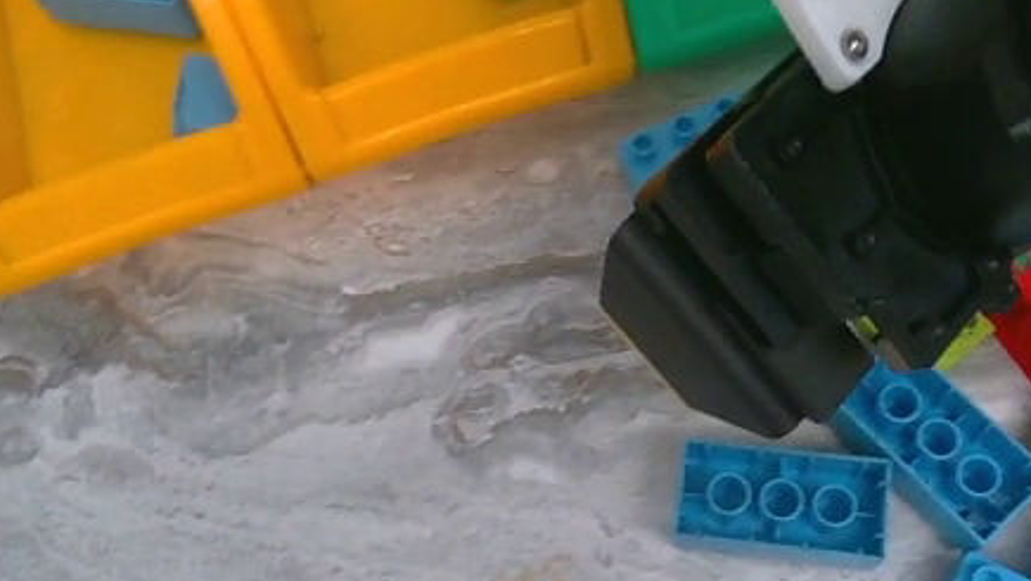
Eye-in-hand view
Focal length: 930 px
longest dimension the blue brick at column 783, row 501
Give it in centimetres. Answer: 6.3 cm
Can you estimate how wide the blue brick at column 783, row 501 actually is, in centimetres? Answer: 3.3 cm
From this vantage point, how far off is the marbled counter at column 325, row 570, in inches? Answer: 12.1 in
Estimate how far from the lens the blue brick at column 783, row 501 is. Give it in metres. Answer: 0.286 m
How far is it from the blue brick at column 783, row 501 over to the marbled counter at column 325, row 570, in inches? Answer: 6.0 in
